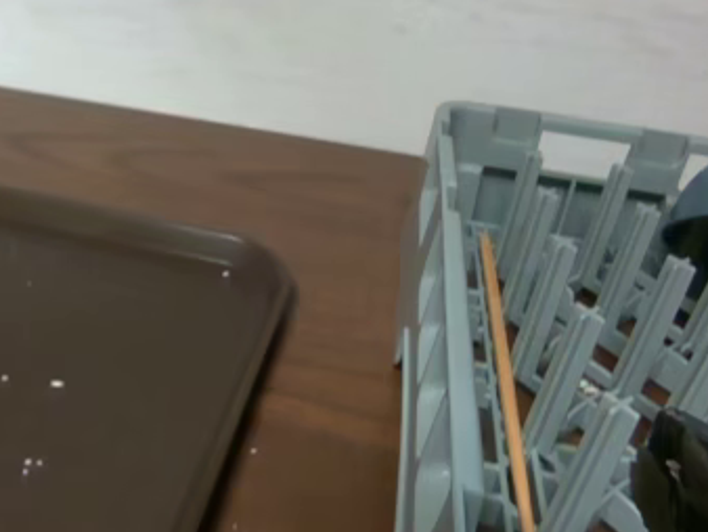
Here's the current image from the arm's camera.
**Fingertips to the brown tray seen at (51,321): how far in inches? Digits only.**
12.0

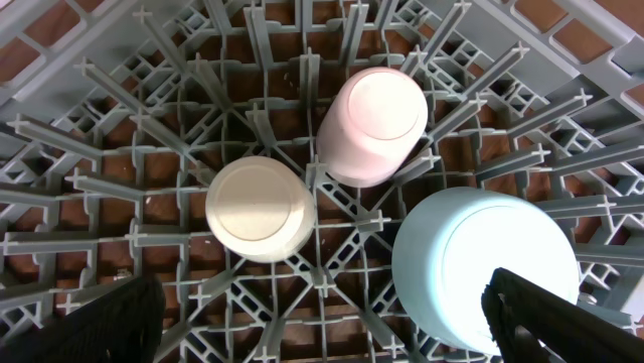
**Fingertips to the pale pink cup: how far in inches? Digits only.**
5.2

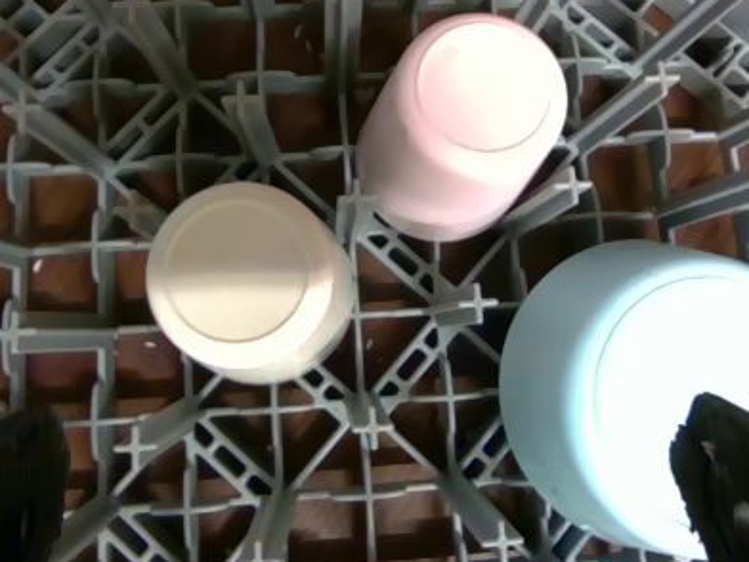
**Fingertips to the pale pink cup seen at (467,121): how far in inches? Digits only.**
5.2

